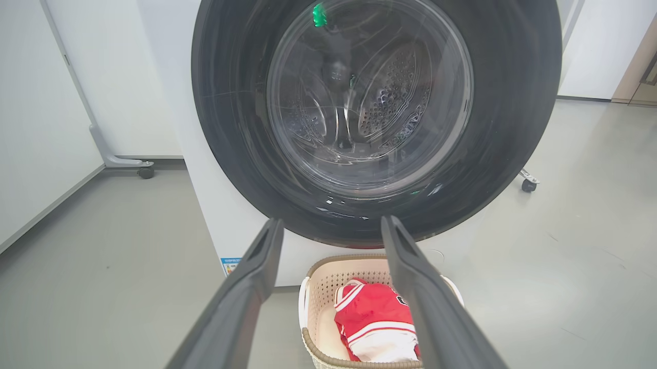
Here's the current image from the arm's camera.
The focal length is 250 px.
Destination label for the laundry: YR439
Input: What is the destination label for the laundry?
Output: The destination label for the laundry is YR439.
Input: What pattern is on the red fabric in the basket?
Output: White stripes
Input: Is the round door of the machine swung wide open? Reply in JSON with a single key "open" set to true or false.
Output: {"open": false}
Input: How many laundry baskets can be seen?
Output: One basket
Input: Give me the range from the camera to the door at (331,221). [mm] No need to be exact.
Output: The door at (331,221) appears at a camera distance of 427 mm.
